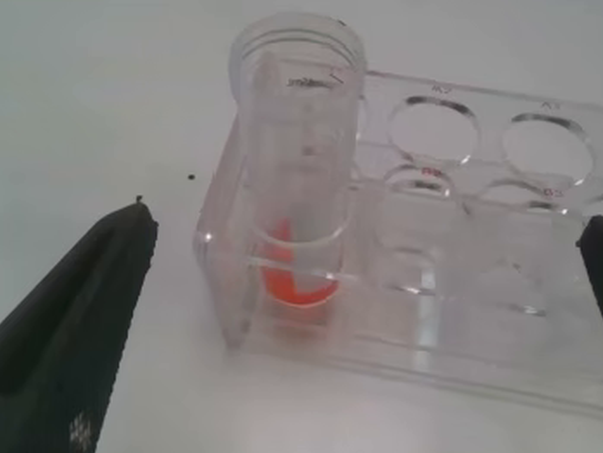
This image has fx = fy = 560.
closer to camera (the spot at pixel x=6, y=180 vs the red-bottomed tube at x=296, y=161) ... the red-bottomed tube at x=296, y=161
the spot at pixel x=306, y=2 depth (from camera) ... 31.5 cm
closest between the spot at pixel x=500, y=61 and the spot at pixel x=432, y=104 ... the spot at pixel x=432, y=104
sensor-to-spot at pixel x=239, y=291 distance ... 20.9 cm
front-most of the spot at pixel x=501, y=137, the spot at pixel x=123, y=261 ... the spot at pixel x=123, y=261
